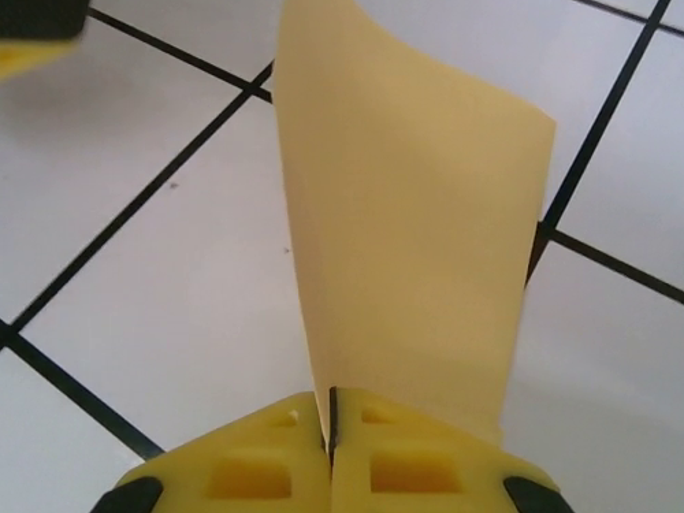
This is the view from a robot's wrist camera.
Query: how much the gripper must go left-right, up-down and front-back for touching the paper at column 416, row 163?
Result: Right 2.5 cm, up 2.0 cm, forward 7.5 cm
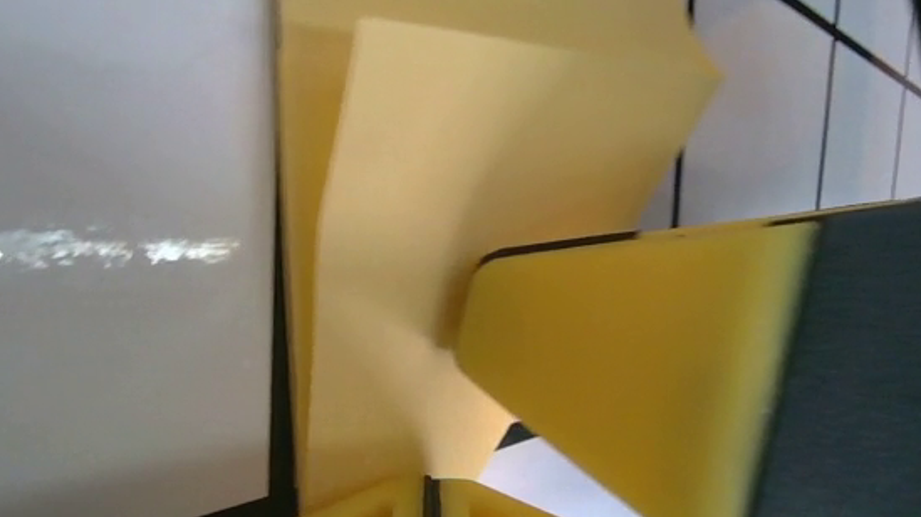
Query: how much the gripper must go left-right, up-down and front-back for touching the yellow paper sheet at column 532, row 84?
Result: Right 1.5 cm, up 5.2 cm, forward 3.6 cm
